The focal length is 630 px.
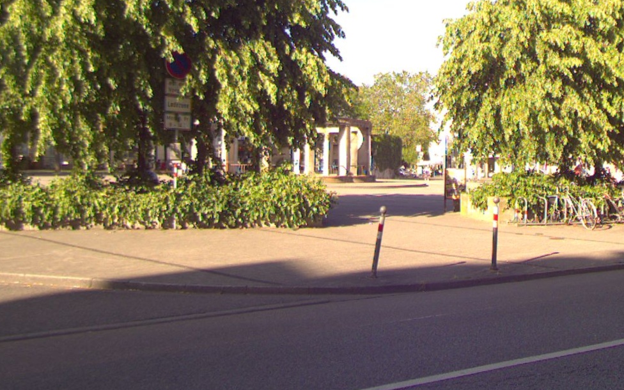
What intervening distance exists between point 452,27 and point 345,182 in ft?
47.2

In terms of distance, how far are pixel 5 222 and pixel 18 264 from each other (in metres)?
4.84

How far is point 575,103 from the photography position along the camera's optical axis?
13.9m

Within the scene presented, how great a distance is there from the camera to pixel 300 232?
12.9 m

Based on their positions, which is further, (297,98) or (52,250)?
(297,98)

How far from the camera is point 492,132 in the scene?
52.3 feet

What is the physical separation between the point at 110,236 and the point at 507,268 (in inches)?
289

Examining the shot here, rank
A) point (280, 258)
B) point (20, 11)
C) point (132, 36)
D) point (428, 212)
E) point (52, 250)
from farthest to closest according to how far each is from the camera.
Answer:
point (428, 212), point (132, 36), point (20, 11), point (52, 250), point (280, 258)

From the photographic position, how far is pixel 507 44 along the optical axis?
1526cm

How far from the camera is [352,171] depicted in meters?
35.4

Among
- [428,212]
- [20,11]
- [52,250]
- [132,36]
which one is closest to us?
[52,250]

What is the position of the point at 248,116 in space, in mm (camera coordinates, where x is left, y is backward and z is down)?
(1385, -14413, -1715)

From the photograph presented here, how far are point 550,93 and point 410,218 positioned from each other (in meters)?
4.62

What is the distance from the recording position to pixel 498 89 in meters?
16.0

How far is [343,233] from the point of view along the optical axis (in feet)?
41.8

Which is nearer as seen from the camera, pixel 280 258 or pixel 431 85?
pixel 280 258

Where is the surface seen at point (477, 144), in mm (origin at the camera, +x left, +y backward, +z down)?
(-4388, -16247, -1275)

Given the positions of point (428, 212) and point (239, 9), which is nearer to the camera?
point (239, 9)

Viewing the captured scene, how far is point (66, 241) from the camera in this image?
11813 millimetres

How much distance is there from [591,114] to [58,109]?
11.6 meters

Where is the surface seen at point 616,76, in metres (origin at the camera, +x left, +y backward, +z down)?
(-7.88, -15.24, -2.94)

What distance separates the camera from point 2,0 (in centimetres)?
1274

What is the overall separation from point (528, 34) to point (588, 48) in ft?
4.98
